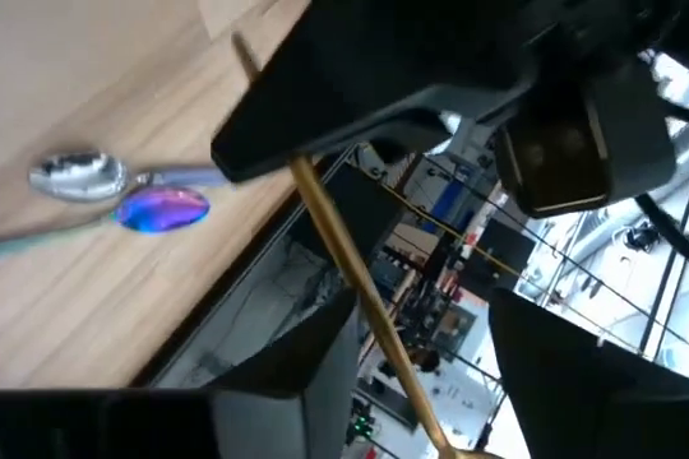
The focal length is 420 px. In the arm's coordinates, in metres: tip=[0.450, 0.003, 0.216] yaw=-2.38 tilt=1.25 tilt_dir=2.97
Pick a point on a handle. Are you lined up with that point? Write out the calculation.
Handle: at (350, 274)
Where the gripper would land if lowered straight down: (349, 256)
Gap right in the picture: about -0.004 m
Gap up in the picture: about -0.002 m
Picture right, in the arm's axes = (cos(yaw), sin(yaw)) = (cos(-2.38), sin(-2.38)) = (-0.724, -0.690)
Picture up, in the arm's axes = (-sin(yaw), cos(yaw)) = (0.690, -0.724)
Move = gap right * picture right + gap up * picture up = -0.004 * (-0.724, -0.690) + (-0.002) * (0.690, -0.724) = (0.002, 0.004) m
Goal = tip + move = (0.450, 0.003) + (0.002, 0.004) = (0.452, 0.007) m
Distance to move = sqrt(0.002^2 + 0.004^2) = 0.004 m
Lined up (within 0.02 m)? 0.004 < 0.02, so yes
